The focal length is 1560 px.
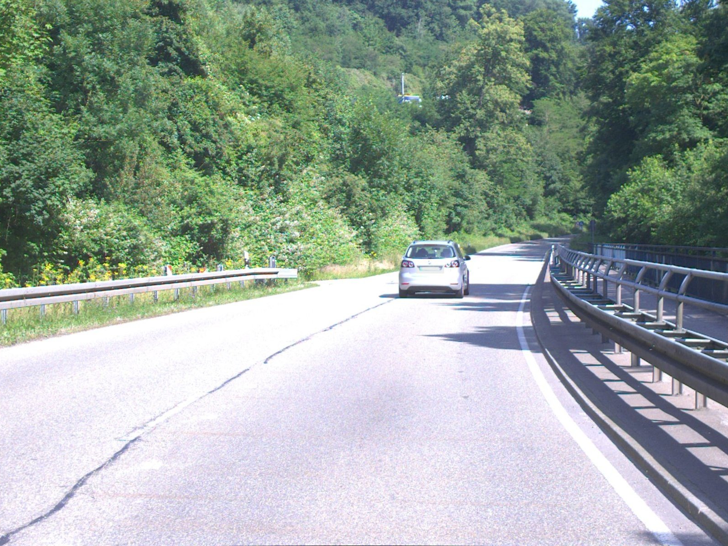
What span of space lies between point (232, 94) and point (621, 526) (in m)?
54.5

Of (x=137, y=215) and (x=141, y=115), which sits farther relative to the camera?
(x=141, y=115)

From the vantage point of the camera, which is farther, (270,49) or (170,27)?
(270,49)

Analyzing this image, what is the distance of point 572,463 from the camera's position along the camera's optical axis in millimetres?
10906

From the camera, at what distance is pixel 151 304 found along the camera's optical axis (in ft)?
99.1

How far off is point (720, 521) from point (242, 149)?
58.4 metres

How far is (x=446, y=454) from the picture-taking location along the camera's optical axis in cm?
1116

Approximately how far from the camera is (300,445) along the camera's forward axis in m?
11.6

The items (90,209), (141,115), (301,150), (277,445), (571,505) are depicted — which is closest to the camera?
(571,505)

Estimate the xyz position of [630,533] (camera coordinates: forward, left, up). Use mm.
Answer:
(8365, -1427, -1384)

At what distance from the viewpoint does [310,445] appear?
11.5 metres

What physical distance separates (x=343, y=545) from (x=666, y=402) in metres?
6.88

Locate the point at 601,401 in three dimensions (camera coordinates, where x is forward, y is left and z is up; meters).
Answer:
(14.35, -2.18, -1.17)

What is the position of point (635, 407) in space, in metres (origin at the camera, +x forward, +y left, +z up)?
(13.79, -2.40, -1.18)

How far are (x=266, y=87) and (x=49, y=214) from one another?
35.5 m

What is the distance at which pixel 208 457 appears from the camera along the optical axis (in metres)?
10.8

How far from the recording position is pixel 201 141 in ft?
199

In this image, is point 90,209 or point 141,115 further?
point 141,115

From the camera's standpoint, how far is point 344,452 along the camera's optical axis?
11136mm

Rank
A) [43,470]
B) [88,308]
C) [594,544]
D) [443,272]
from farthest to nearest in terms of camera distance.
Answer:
[443,272]
[88,308]
[43,470]
[594,544]

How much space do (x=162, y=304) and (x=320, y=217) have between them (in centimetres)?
3460

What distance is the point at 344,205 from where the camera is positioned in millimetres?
72694

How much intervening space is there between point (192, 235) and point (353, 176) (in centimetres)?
2583
